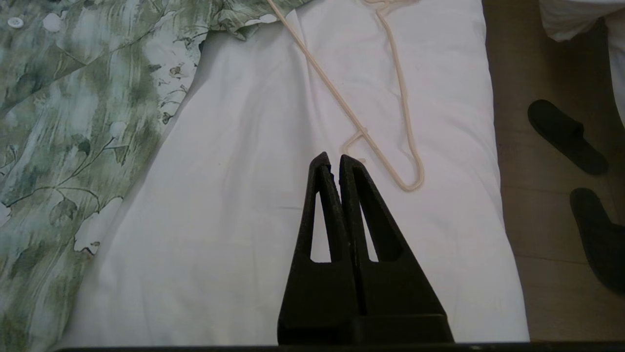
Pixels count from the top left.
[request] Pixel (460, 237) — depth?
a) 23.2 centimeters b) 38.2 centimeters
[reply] a)
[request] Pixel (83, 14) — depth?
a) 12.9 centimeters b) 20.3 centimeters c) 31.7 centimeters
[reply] c)
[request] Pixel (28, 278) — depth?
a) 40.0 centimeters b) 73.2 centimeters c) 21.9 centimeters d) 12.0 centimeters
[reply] c)
